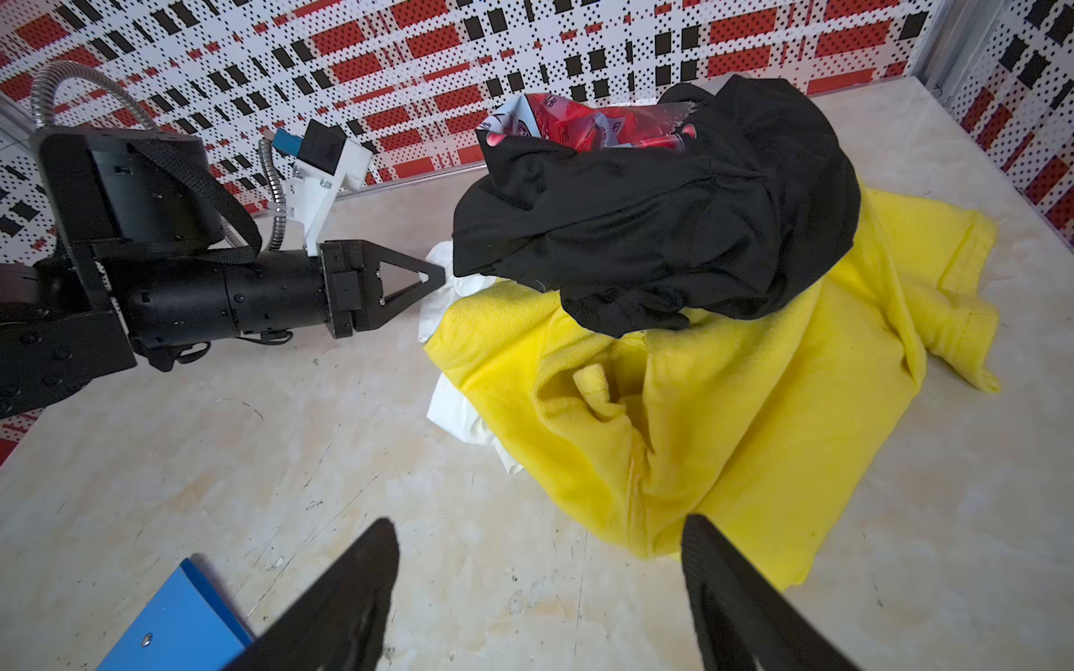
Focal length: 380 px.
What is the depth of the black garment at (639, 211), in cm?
20.9
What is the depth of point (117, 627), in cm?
31.9
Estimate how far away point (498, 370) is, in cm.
28.4
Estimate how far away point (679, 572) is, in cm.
23.7
